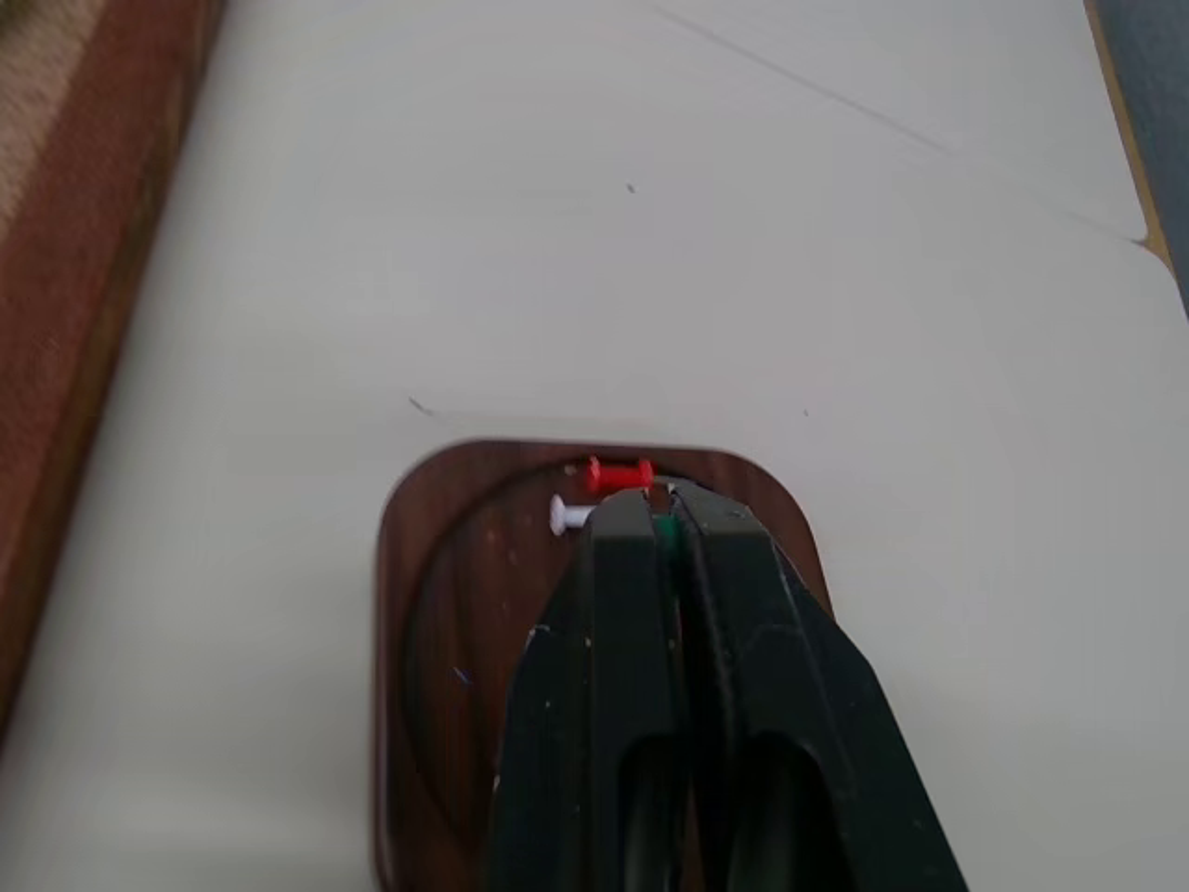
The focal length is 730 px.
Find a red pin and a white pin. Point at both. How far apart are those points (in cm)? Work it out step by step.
Red pin: at (601, 478), depth ~ 14.3 cm
White pin: at (563, 515), depth ~ 13.8 cm
Difference in the image plane ~ 1.0 cm
Depth difference = 14.3 - 13.8 = 0.5 cm
Distance = sqrt(difference in the image plane**2 + depth difference**2) = sqrt(1.0**2 + 0.5**2) = 1.1 cm
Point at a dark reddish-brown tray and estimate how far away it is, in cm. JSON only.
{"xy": [469, 562], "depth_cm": 13.0}
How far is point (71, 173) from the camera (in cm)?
13.8
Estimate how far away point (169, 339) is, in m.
0.139
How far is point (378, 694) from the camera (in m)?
0.117
